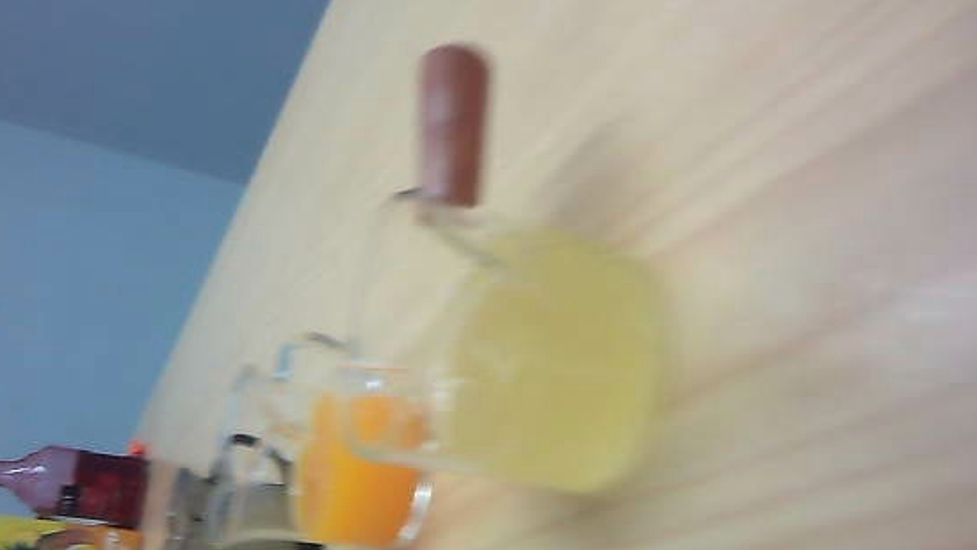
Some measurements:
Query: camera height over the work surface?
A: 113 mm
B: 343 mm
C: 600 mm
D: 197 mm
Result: A
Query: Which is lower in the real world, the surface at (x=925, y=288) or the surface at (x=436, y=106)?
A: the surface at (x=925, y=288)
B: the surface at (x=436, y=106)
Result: A
